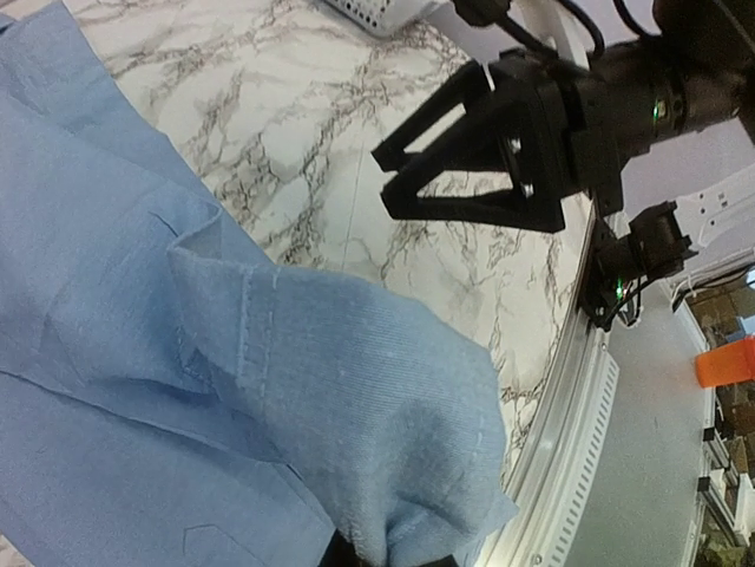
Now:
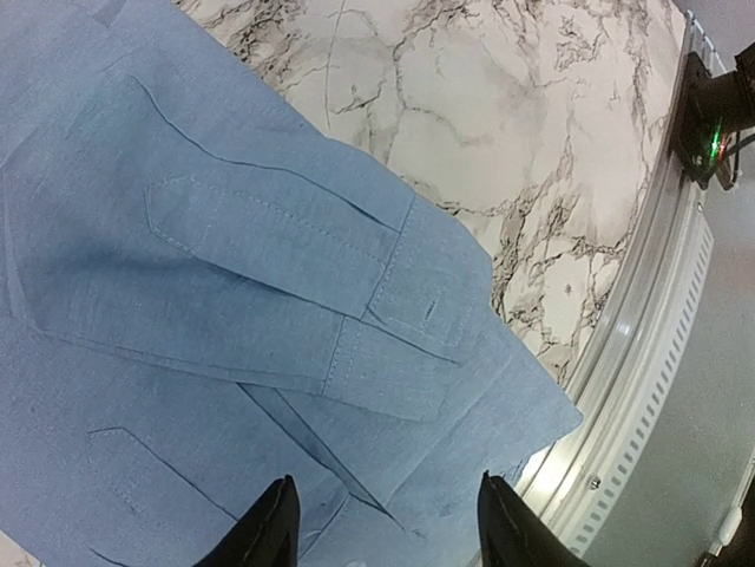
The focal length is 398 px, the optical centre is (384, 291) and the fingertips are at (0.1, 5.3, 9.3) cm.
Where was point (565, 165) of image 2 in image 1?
[495, 340]
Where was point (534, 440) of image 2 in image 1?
[488, 528]
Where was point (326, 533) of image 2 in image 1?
out of view
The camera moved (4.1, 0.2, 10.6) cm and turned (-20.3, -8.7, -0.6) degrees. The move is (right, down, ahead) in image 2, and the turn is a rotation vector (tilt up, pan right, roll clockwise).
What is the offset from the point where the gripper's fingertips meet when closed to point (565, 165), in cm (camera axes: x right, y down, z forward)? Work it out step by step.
Match in image 1: (495, 340)
Lens distortion: too large to triangulate
Depth ≈ 22.7 cm
Right of the camera ≈ 11.5 cm
Down from the camera ≈ -8.0 cm
Offset = (right, down, depth) - fingertips = (11.5, -8.0, 22.7) - (0.1, 5.3, 9.3) = (11.4, -13.3, 13.4) cm
Would the fingertips close on that exact spot? no
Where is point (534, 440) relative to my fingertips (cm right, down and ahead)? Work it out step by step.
Match in image 1: (488, 528)
Lens distortion: too large to triangulate
Depth ≈ 21.8 cm
Right of the camera ≈ 9.1 cm
Down from the camera ≈ 9.0 cm
Offset = (right, down, depth) - fingertips = (9.1, 9.0, 21.8) - (0.1, 5.3, 9.3) = (9.0, 3.7, 12.5) cm
Would the fingertips close on that exact spot? no
